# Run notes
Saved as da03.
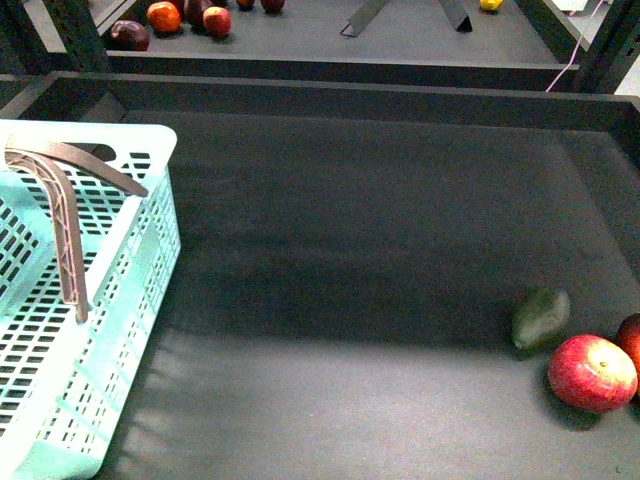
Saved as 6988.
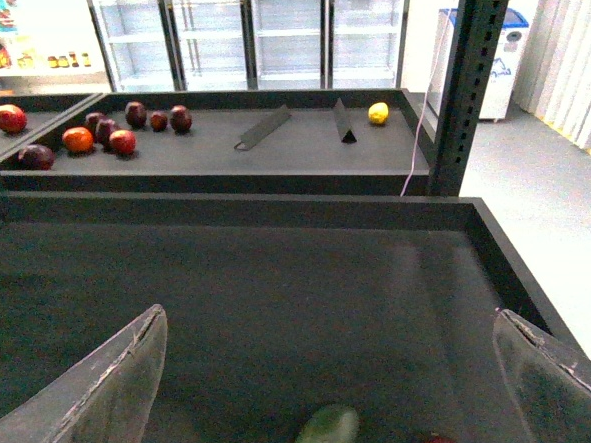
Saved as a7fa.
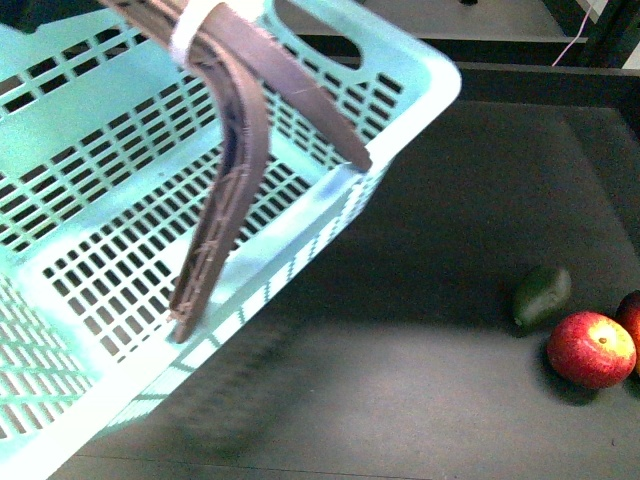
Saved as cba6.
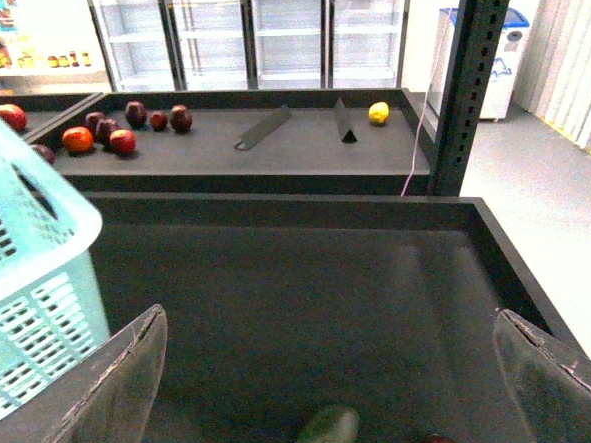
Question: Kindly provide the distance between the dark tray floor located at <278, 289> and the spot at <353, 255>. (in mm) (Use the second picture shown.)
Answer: Between the dark tray floor located at <278, 289> and the spot at <353, 255>, the distance is 175 millimetres.

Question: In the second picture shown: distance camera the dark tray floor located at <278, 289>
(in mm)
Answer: The distance from the camera to the dark tray floor located at <278, 289> is 706 millimetres.

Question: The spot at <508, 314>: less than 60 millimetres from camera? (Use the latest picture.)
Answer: Nope

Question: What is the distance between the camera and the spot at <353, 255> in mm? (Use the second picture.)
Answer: The scene depth at the spot at <353, 255> is 789 millimetres.

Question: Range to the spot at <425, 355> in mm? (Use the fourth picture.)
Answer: The scene depth at the spot at <425, 355> is 577 millimetres.

